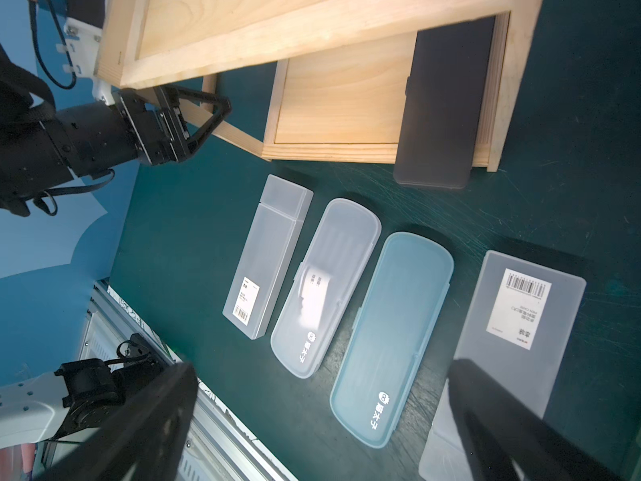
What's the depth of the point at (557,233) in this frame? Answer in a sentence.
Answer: The point at (557,233) sits about 25.0 cm away.
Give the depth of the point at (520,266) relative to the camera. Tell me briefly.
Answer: 24.1 cm or so.
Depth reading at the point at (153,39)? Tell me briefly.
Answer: Roughly 21.6 cm.
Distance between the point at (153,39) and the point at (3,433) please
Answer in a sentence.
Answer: I'd say 46.6 cm.
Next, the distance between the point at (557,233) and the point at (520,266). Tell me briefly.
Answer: Just about 4.9 cm.
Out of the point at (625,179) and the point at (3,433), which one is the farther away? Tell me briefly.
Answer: Probably the point at (3,433).
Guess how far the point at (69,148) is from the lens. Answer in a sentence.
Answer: That's 22.5 cm.
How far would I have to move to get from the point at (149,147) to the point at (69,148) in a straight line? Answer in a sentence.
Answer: The distance is about 6.1 cm.
